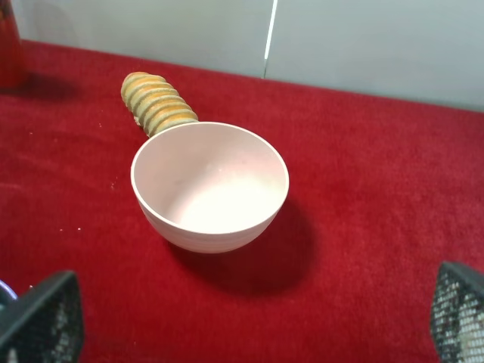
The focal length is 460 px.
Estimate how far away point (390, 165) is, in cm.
57.2
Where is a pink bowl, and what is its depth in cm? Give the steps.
Location: (209, 184)
Edge pixels: (146, 216), (277, 151)
Apparent span = √((277 - 146)² + (216 - 151)²) = 146 px
True span ≈ 14.3 cm
Distance from the camera = focal length × true span / apparent span = 460 × 14.3 / 146 = 45.1 cm
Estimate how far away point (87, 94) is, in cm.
59.5
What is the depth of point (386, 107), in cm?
65.9
